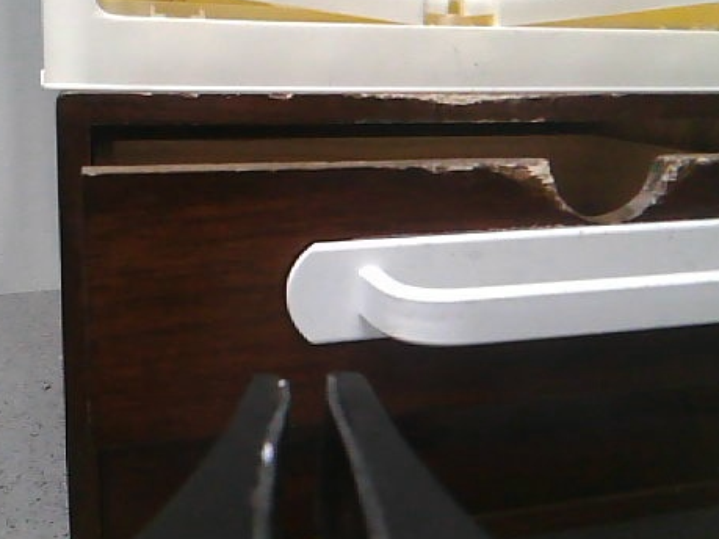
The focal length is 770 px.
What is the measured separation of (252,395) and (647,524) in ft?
1.12

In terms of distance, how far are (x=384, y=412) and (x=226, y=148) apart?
0.22m

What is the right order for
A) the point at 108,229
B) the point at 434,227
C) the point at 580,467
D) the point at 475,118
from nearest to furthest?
the point at 108,229, the point at 434,227, the point at 475,118, the point at 580,467

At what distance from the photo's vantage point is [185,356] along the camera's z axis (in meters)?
0.22

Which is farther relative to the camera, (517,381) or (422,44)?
(422,44)

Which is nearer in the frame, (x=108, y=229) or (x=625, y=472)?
(x=108, y=229)

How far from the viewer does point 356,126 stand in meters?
0.31

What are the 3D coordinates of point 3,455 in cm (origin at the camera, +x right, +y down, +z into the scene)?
(-20.3, 10.6, 44.1)

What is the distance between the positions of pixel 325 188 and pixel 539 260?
69mm

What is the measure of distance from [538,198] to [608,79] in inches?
5.47

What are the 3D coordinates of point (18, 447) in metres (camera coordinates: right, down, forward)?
(-0.200, 0.104, 0.451)

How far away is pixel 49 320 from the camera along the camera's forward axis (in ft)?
2.19

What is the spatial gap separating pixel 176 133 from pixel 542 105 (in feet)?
0.51

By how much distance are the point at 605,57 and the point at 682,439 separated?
189mm

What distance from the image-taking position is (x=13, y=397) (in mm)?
517

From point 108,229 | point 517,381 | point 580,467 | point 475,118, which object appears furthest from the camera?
point 580,467

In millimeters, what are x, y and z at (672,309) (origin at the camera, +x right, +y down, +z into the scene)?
(84, 10, 218)

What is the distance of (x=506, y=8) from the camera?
0.33 meters

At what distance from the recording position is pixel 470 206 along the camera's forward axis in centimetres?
22.8

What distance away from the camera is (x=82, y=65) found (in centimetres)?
27.0

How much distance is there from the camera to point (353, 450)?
0.297ft

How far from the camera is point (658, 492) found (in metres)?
0.40

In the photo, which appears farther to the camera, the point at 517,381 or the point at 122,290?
the point at 517,381
